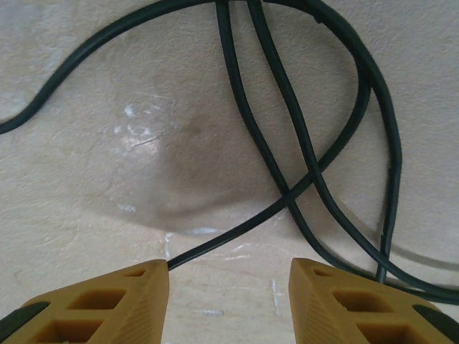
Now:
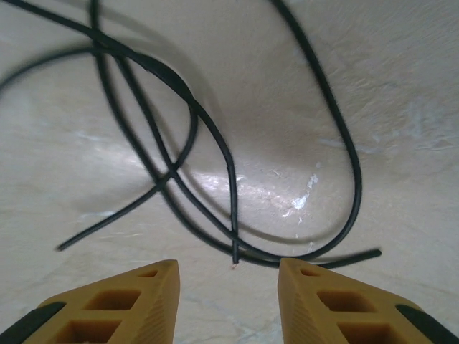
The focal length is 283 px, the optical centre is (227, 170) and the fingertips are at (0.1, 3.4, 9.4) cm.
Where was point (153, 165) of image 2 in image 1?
[281, 172]
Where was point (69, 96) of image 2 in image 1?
[168, 70]
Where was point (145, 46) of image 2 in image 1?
out of view
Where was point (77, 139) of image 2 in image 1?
[171, 132]
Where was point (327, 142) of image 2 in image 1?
out of view
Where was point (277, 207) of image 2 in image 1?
[449, 222]
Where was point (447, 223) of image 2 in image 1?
out of view
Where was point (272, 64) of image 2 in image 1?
out of view
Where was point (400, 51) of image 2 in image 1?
out of view
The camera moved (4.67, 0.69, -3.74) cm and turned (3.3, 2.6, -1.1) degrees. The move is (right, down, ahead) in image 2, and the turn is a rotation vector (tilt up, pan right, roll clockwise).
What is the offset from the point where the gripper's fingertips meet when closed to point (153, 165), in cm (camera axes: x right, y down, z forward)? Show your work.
Same point in image 1: (281, 172)
Lens distortion: small
Corrected for the turn = (281, 172) rotated by (-3.3, -2.6, 1.1) degrees = (268, 189)
Disparity in x = 268 - 153 = 115 px
Pixels from centre = 268 - 227 = 41 px
Depth = (focal length * move right - pixels from centre * move ahead) / disparity = (283 * 4.67 - 41 * (-3.74)) / 115 = (1321.61 - (-153.34)) / 115 = 1474.95 / 115 = 12.8 cm
Right of the camera = (x - centre x) * depth / focal length = (153 - 227) * 12.8 / 283 = -3.3 cm
Down from the camera = (y - centre y) * depth / focal length = (165 - 170) * 12.8 / 283 = -0.2 cm
From the fingertips = (right, down, depth) - fingertips = (-3.3, -0.2, 12.8) - (0.1, 3.4, 9.4) = (-3.4, -3.6, 3.4) cm
Is that point where the fingertips would close? no
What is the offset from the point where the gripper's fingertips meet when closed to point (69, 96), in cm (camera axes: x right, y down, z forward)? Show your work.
Same point in image 1: (168, 70)
Lens distortion: small
Corrected for the turn = (168, 70) rotated by (-3.3, -2.6, 1.1) degrees = (157, 86)
Disparity in x = 157 - 69 = 88 px
Pixels from centre = 157 - 227 = -70 px
Depth = (focal length * move right - pixels from centre * move ahead) / disparity = (283 * 4.67 - (-70) * (-3.74)) / 88 = (1321.61 - 261.8) / 88 = 1059.81 / 88 = 12.0 cm
Right of the camera = (x - centre x) * depth / focal length = (69 - 227) * 12.0 / 283 = -6.7 cm
Down from the camera = (y - centre y) * depth / focal length = (96 - 170) * 12.0 / 283 = -3.1 cm
From the fingertips = (right, down, depth) - fingertips = (-6.7, -3.1, 12.0) - (0.1, 3.4, 9.4) = (-6.8, -6.5, 2.6) cm
Is that point where the fingertips would close? no
